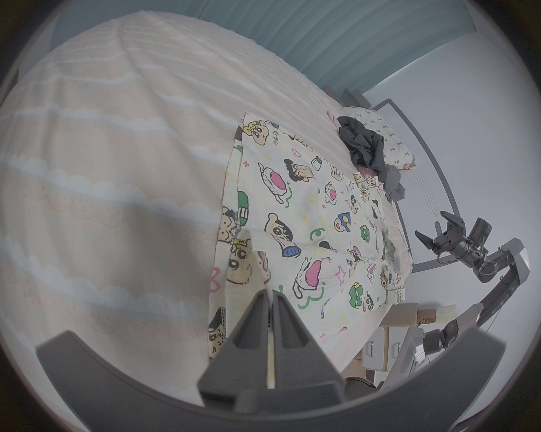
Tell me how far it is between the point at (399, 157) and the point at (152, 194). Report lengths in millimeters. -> Roughly 1337 millimeters
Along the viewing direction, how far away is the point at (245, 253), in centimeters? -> Roughly 11.5 centimeters
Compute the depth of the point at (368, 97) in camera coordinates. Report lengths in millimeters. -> Roughly 1101 millimeters
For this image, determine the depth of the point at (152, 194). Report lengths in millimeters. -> Roughly 99 millimeters
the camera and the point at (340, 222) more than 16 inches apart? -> No
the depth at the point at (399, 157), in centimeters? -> Roughly 81.1 centimeters
